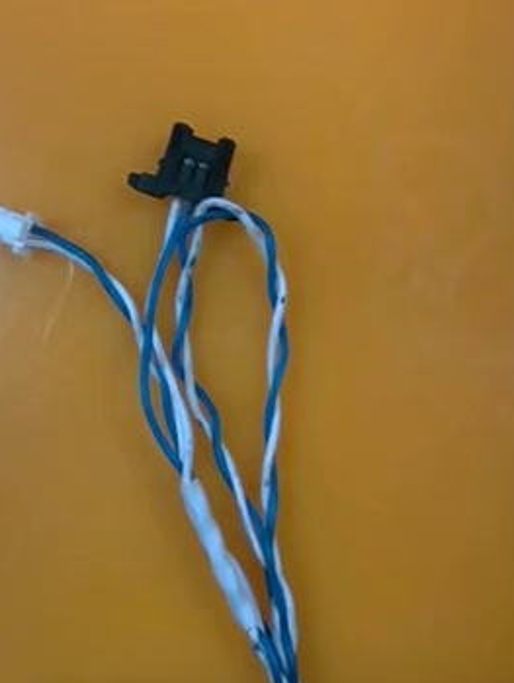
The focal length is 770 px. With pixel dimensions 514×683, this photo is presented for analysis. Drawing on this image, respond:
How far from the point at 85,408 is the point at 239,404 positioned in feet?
0.070

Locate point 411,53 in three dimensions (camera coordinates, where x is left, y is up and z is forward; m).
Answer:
(-0.022, 0.040, 0.108)

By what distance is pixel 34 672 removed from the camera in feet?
0.349

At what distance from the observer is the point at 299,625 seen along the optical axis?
10.5 centimetres

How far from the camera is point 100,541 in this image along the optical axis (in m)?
0.107

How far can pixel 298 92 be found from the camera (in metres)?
0.108

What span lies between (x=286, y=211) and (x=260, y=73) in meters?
0.020

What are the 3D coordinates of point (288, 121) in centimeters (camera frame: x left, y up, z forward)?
(-0.4, 3.1, 10.8)

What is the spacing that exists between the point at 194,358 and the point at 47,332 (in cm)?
2.1

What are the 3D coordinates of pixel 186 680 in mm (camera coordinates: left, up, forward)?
(10, -47, 105)

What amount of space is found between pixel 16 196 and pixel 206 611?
0.208 ft

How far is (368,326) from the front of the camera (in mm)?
107

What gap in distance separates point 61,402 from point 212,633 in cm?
3.8

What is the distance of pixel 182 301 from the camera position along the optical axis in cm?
10.5

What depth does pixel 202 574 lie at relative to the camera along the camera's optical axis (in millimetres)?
106

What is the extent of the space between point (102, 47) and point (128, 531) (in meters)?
0.068

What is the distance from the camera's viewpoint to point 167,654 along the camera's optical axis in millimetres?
106

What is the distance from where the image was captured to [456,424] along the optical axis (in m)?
0.106
